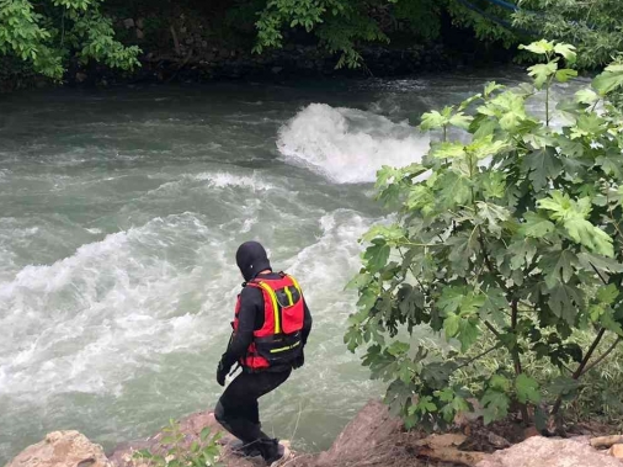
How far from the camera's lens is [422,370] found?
5031mm

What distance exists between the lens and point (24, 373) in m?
7.33

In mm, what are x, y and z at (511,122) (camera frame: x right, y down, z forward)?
(951, -528, 4492)

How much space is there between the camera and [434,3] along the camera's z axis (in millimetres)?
16739

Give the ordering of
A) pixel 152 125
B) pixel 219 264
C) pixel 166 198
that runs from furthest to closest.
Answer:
pixel 152 125 > pixel 166 198 > pixel 219 264

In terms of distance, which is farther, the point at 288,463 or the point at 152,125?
the point at 152,125

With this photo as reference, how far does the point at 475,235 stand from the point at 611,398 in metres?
1.47

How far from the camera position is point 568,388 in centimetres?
502

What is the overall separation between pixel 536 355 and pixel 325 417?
206 cm

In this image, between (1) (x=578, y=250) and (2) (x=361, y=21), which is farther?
(2) (x=361, y=21)

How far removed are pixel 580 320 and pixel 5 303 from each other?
17.7 feet

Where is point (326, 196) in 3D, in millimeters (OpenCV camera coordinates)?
(186, -453, 11431)

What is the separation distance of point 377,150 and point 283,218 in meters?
2.89

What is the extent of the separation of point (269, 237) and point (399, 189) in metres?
5.21

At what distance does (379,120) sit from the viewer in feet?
47.4

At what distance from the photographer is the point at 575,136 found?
460 cm

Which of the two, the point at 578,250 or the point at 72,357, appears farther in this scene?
the point at 72,357

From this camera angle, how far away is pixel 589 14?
9505mm

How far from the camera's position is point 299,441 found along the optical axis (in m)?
6.54

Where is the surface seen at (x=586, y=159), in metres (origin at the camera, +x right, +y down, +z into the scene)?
(1.34, -0.36, 4.62)

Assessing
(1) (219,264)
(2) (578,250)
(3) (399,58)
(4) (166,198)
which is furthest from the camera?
(3) (399,58)

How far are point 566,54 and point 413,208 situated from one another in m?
1.03

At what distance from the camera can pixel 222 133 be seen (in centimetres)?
1378
